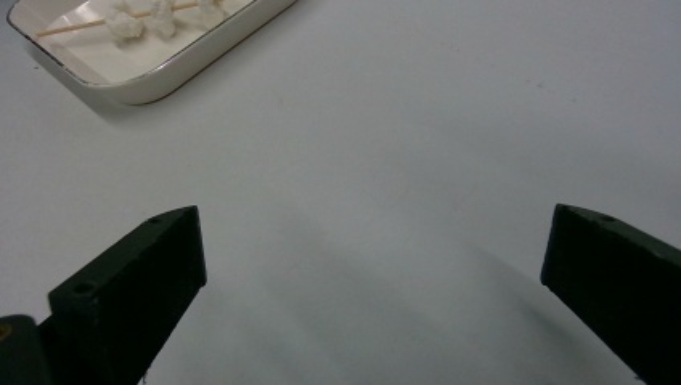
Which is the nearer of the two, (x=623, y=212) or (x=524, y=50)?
(x=623, y=212)

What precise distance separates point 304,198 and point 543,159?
0.302 feet

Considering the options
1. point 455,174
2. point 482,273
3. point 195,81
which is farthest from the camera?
point 195,81

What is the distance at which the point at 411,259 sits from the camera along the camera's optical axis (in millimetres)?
117

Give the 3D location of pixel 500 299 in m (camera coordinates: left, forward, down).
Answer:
(-0.050, 0.107, 0.033)

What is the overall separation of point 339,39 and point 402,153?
0.09 metres

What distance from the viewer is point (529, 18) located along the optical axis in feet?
0.58

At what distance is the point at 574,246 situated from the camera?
0.262 ft

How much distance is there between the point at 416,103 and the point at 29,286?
16.9 cm

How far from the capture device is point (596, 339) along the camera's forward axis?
0.10m

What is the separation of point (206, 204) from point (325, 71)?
8.7 cm

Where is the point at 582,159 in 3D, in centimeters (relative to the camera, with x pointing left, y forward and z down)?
(-9.1, 12.9, -1.3)

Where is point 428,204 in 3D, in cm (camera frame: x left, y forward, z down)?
(-3.2, 12.7, 0.4)

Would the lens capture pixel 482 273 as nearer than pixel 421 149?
Yes

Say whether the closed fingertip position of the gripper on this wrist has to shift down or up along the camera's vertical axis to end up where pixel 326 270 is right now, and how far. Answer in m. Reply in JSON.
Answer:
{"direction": "down", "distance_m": 0.018}

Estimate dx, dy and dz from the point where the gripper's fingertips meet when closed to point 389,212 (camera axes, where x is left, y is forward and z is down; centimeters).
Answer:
(-0.9, 1.5, -0.1)

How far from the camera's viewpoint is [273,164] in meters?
0.15

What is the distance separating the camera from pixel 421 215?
12.5 centimetres

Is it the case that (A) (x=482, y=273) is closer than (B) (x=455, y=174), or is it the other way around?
(A) (x=482, y=273)

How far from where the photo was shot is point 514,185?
0.416 feet

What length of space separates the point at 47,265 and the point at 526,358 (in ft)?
0.56

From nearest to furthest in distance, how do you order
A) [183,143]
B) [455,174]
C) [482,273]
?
1. [482,273]
2. [455,174]
3. [183,143]

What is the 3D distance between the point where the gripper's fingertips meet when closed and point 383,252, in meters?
0.01

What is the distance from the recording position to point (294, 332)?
0.11 m

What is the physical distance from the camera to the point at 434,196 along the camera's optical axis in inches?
5.06

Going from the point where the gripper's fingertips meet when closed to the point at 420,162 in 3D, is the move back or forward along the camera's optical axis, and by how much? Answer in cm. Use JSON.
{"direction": "forward", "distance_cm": 2.5}

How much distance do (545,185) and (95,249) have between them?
0.17 meters
